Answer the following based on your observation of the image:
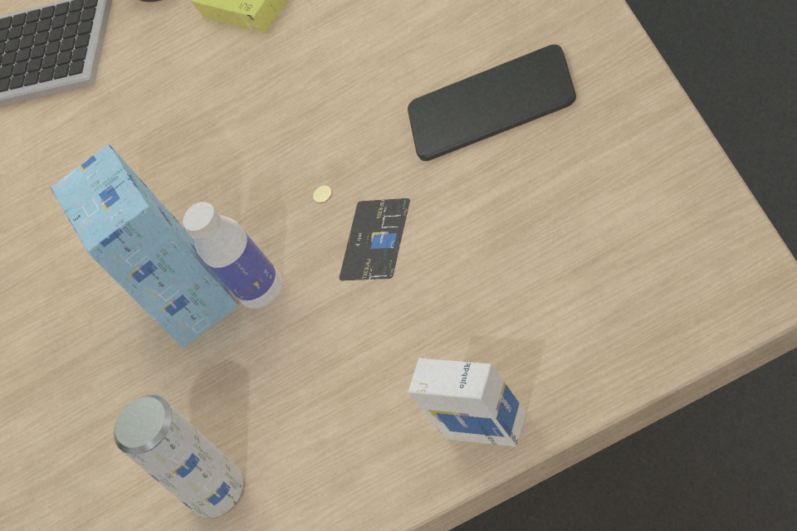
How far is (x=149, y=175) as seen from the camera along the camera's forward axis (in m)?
1.651

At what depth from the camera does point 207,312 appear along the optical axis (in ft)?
4.908

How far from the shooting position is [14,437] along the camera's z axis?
1533 mm

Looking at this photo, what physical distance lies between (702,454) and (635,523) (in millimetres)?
131

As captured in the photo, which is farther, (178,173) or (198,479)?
(178,173)

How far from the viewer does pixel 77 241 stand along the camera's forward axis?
1640 millimetres

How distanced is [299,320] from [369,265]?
81 millimetres

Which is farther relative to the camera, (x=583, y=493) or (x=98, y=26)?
(x=583, y=493)

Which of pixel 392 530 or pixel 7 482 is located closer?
pixel 392 530

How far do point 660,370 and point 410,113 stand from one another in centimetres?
38.7

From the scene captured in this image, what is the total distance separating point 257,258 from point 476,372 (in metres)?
0.288

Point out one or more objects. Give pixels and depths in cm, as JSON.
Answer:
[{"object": "coin", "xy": [322, 194], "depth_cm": 154.2}, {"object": "bottle", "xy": [232, 255], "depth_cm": 143.8}]

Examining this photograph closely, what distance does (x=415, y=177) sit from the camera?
1.511m

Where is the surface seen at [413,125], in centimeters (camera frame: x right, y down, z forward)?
(1.4, -13.1, 153.5)

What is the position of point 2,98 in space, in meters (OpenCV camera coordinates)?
(-0.432, -0.183, 1.788)

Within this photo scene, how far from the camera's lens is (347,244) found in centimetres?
149.9

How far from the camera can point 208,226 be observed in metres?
1.413

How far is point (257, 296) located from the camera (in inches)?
58.49
